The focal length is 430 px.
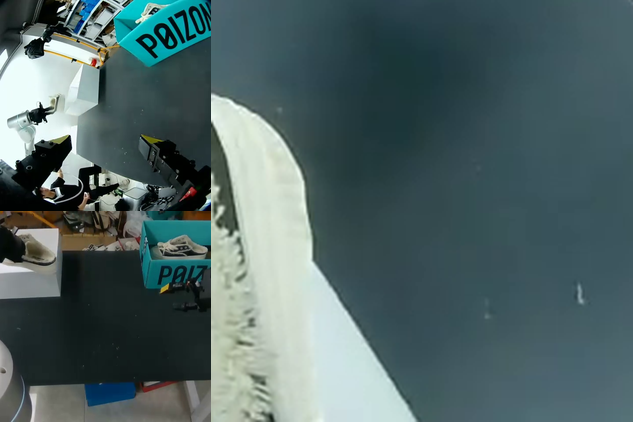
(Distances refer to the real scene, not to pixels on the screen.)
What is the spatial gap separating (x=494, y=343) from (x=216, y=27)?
0.40 m

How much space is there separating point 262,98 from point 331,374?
0.25 m

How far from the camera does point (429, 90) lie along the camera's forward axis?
13.45 inches

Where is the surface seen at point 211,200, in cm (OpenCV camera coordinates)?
(-5.1, -0.4, 9.6)

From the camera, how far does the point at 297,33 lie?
0.37m

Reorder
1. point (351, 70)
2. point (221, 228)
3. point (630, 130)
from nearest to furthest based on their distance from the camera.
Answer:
point (221, 228), point (630, 130), point (351, 70)

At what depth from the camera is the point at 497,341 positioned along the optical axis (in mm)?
314

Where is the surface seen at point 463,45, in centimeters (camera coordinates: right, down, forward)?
(4.2, -13.6, 33.9)

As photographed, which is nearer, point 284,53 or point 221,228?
point 221,228

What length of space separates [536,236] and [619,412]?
0.15 m

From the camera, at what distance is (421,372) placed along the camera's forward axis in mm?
320

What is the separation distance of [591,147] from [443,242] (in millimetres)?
142

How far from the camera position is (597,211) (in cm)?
31.2

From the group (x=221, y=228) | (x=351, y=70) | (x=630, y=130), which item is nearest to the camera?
(x=221, y=228)

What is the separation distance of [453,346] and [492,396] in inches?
2.01

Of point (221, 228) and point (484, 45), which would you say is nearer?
point (221, 228)

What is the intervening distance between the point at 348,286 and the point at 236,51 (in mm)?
255

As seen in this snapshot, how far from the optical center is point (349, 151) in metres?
0.35

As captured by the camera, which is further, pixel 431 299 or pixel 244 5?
pixel 244 5

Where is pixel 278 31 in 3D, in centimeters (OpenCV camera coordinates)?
(-12.2, -17.6, 37.0)

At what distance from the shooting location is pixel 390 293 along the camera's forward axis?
1.087 ft

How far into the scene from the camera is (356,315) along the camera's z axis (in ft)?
1.09

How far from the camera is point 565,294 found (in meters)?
0.31
